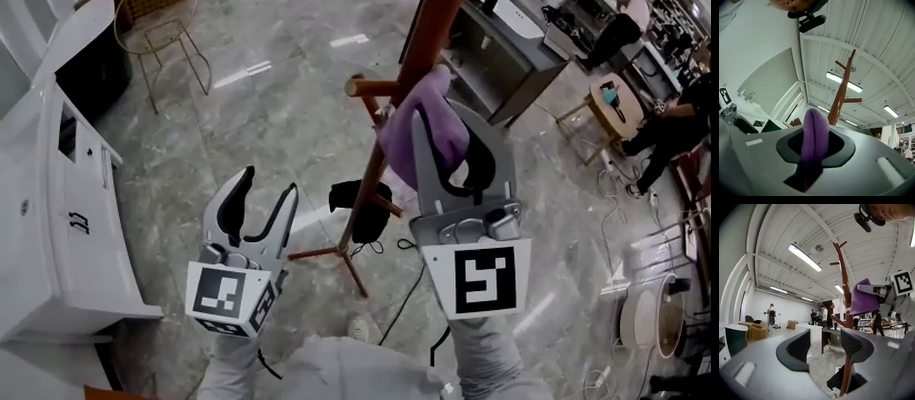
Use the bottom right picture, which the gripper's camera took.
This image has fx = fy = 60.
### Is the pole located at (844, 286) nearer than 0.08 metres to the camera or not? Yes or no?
No

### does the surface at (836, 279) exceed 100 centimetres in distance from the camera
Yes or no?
Yes

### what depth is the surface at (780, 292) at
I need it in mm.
4143 millimetres

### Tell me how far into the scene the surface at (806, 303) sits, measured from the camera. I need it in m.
5.615 metres

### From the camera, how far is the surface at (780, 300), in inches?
168.2 inches

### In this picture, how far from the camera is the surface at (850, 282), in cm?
272.0 centimetres

